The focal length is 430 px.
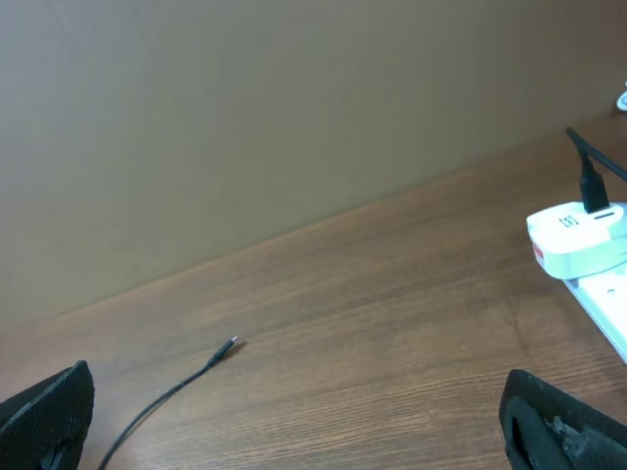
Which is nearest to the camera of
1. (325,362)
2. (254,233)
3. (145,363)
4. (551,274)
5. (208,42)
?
(551,274)

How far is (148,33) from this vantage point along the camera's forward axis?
0.528 m

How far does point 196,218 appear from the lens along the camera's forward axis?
0.648 meters

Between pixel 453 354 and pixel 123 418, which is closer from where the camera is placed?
pixel 453 354

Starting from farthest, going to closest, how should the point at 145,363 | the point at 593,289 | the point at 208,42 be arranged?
the point at 208,42 → the point at 145,363 → the point at 593,289

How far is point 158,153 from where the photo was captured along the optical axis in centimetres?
60.1

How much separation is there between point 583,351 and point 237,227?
1.578ft

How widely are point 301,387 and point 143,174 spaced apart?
41.8cm

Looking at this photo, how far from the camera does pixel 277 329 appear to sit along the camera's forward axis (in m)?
0.441

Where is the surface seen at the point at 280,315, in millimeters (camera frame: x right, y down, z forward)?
(-37, 88, 463)

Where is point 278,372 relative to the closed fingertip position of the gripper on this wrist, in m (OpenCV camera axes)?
(-0.028, 0.091, 0.289)

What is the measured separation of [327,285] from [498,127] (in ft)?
1.033

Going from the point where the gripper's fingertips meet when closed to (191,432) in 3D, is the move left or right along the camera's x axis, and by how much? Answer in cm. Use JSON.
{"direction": "left", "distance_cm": 10.2}

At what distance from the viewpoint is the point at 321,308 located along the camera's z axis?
441mm

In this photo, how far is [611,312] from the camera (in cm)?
27.1

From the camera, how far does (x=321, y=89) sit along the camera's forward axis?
55.2 cm

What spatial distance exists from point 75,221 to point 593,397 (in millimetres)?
691

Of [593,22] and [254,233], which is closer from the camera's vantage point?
[593,22]

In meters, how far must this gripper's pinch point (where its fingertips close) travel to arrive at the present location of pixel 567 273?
0.279

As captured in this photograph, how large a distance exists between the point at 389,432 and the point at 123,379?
1.096 feet

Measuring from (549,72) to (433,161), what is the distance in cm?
17.2

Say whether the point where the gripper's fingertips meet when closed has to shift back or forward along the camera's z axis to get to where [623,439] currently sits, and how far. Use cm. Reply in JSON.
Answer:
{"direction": "back", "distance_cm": 3.0}

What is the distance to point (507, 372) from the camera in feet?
0.955

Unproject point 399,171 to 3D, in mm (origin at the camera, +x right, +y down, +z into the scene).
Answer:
(119, -89, 598)

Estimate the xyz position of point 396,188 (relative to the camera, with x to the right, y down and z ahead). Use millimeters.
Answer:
(118, -66, 610)

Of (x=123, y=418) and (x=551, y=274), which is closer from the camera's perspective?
(x=551, y=274)

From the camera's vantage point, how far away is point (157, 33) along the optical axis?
1.732ft
